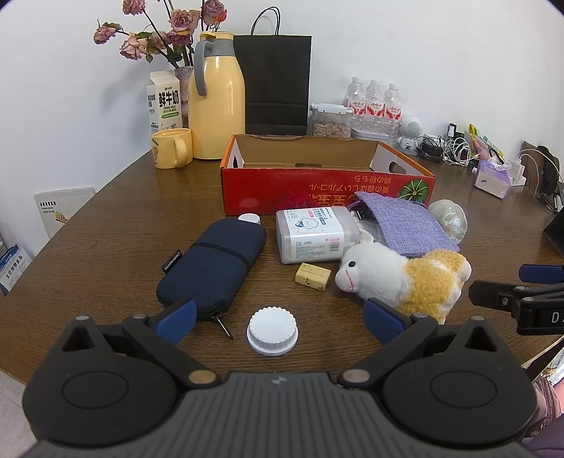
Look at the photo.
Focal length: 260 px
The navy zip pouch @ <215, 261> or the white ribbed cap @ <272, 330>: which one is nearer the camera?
the white ribbed cap
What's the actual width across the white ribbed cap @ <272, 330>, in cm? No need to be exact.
4 centimeters
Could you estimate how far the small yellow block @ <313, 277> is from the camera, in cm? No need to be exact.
25 centimeters
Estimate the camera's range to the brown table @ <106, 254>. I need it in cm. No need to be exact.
28 centimeters
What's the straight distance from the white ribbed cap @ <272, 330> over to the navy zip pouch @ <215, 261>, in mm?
85 millimeters
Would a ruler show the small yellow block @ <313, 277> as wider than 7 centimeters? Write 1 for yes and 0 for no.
0
